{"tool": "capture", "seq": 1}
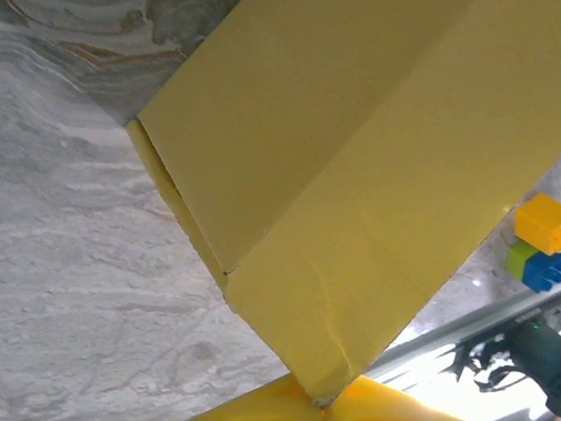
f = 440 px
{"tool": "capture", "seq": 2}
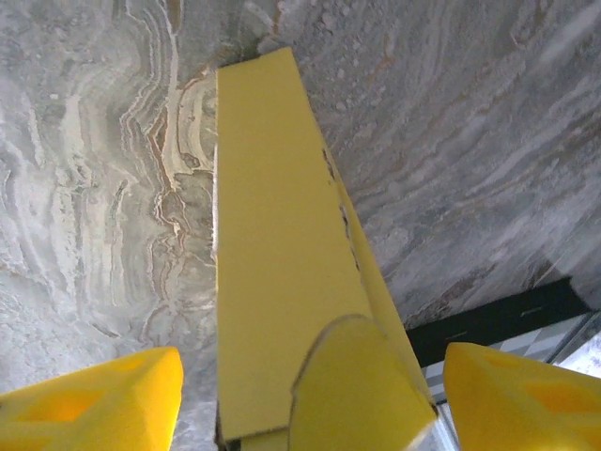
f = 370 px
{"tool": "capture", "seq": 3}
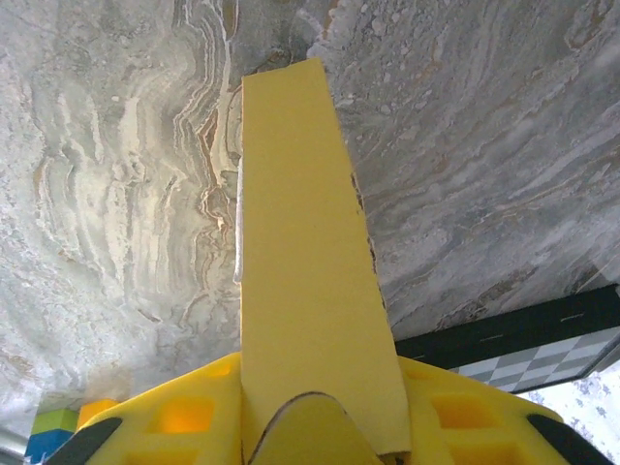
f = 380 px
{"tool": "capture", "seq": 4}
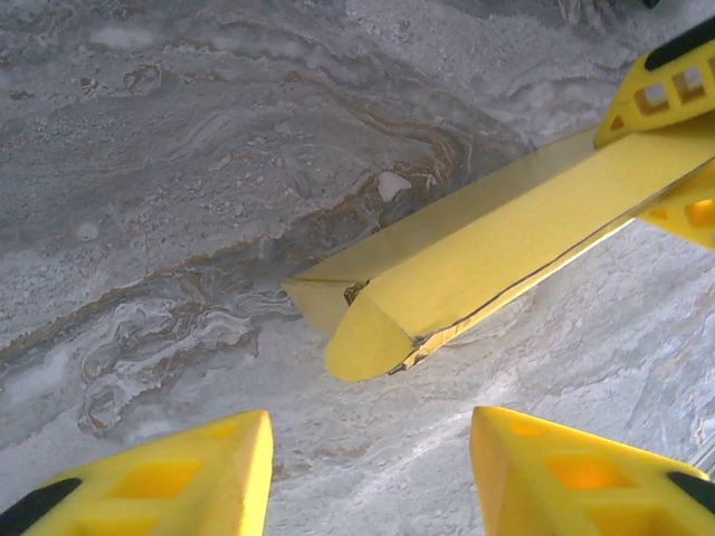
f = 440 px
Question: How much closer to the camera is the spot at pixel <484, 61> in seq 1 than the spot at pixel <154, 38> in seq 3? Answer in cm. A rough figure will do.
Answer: 6 cm

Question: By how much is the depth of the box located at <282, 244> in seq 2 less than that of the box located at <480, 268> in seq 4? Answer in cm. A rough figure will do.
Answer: 3 cm

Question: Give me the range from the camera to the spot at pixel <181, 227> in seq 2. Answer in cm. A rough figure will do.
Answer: Around 20 cm

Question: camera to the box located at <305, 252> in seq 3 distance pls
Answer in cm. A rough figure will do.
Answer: Around 9 cm

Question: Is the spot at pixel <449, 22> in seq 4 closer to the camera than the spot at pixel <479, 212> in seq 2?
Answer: Nope

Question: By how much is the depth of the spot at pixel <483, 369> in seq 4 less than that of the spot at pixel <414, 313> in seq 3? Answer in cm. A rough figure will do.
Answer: 6 cm

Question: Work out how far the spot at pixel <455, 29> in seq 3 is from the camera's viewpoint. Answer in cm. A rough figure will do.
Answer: Around 15 cm

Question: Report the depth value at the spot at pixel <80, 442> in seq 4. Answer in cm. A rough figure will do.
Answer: Around 24 cm

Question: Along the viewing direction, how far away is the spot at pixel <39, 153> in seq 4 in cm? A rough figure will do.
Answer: Around 24 cm

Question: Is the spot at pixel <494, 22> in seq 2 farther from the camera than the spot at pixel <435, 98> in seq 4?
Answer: Nope

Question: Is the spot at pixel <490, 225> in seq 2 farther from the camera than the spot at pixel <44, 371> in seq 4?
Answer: Yep

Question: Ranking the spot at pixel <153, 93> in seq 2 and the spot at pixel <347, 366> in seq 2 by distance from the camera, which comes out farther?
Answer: The spot at pixel <153, 93> in seq 2

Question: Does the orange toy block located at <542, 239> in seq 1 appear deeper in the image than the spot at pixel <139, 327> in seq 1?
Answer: Yep

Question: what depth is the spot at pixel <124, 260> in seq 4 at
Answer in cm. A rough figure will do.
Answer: Around 25 cm

